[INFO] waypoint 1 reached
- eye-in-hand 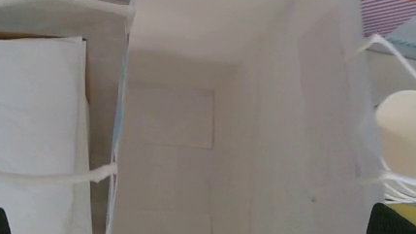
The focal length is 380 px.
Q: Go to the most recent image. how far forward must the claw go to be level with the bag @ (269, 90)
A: The remaining forward travel before the fingers are even with the bag @ (269, 90) is 192 mm.
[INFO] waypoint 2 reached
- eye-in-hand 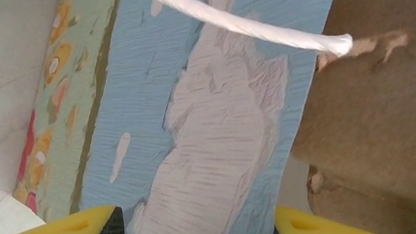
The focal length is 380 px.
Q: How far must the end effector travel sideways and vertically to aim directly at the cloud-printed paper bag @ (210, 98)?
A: In the wrist camera view, aligning the jaws with the cloud-printed paper bag @ (210, 98) takes a move of 6 mm right and 20 mm up.
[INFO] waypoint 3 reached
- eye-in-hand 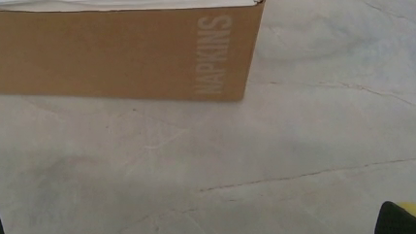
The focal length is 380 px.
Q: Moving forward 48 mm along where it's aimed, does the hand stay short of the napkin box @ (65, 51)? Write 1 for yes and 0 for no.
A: 1
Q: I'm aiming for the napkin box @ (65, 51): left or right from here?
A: With the gripper as reference, the napkin box @ (65, 51) sits to the left.
